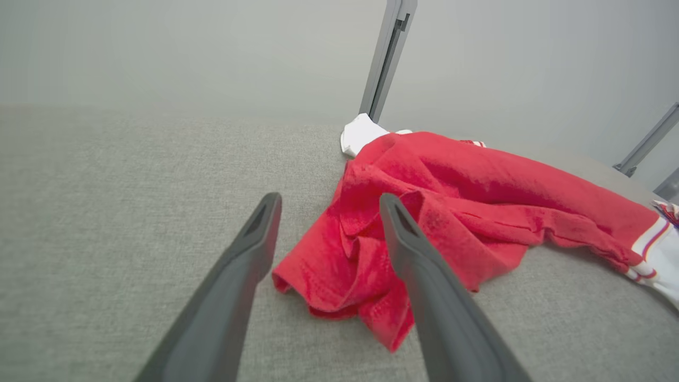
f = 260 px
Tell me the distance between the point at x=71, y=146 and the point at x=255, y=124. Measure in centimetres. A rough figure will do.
18 cm

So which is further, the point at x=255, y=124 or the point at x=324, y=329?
the point at x=255, y=124

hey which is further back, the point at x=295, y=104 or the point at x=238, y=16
the point at x=295, y=104

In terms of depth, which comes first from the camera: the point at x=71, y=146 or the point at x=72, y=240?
the point at x=72, y=240

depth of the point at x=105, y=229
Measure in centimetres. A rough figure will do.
16 cm

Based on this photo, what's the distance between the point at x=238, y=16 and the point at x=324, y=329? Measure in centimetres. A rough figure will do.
59 cm

